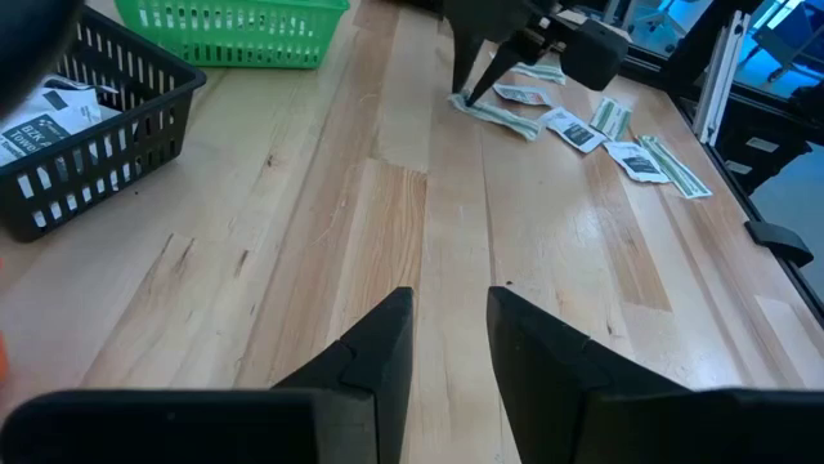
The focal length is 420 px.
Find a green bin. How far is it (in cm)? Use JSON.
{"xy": [241, 32], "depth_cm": 29.1}
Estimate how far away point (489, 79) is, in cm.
34.3
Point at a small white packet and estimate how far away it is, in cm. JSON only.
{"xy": [561, 121], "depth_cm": 40.9}
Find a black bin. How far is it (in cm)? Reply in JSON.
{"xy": [58, 181], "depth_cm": 17.4}
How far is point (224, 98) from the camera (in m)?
0.290
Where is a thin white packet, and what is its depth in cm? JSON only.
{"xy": [531, 96], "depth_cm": 42.6}
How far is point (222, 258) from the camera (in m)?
0.211
